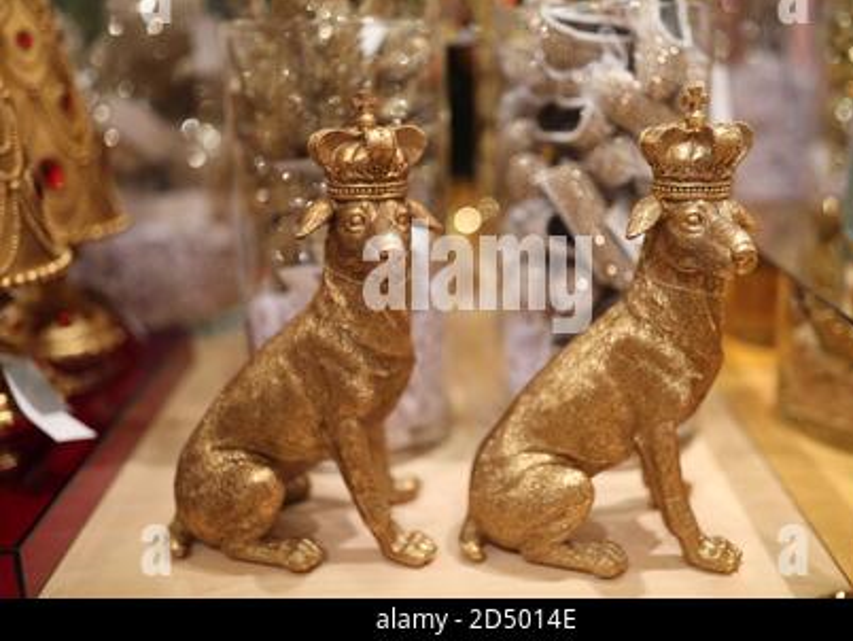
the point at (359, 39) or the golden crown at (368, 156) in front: The golden crown at (368, 156).
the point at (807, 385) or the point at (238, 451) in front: The point at (238, 451).
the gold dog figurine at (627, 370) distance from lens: 60.1 centimetres.
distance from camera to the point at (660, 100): 66.0 centimetres.
